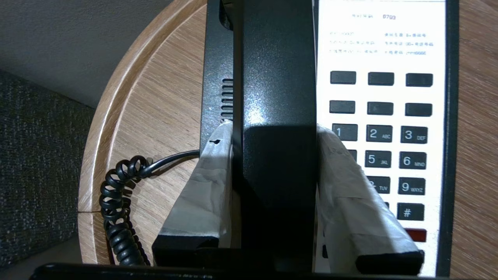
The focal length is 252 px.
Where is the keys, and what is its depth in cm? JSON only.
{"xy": [379, 133], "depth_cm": 14.6}
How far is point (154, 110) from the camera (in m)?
0.200
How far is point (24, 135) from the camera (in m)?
0.324
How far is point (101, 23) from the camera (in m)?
0.368
